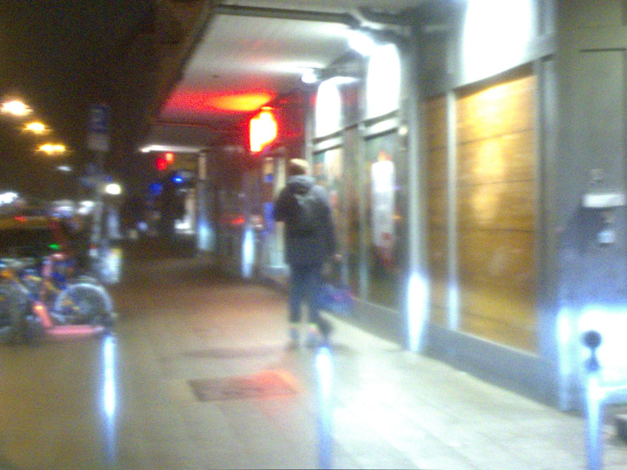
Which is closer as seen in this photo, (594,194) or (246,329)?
(594,194)

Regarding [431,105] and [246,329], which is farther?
[246,329]

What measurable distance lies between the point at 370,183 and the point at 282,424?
23.0 feet

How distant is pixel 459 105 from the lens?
12.1m

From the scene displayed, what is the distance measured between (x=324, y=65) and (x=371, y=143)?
2511 millimetres

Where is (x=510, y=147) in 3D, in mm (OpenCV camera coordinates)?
(1566, -691, 10642)

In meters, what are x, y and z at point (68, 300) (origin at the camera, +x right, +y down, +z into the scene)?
(-3.19, 0.85, 17.50)

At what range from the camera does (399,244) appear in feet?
47.9

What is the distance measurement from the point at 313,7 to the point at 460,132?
86.6 inches

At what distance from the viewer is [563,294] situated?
30.4 feet

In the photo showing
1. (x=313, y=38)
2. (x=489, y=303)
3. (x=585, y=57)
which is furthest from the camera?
(x=313, y=38)

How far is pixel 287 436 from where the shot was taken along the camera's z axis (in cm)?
901

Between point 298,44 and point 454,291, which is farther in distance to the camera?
point 298,44

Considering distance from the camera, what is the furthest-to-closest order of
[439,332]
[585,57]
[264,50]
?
[264,50] → [439,332] → [585,57]

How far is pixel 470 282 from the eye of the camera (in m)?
11.9

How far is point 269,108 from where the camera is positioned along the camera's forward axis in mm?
25148

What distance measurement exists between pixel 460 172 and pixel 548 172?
2.29 m

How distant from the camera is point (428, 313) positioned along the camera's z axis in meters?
13.1

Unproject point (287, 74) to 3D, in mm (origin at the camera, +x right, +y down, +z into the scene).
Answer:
(-381, -2289, 19210)

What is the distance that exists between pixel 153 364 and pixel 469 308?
3694mm

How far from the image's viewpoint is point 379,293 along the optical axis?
632 inches

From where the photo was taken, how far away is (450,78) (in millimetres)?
12277

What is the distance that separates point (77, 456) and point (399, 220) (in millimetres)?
6635
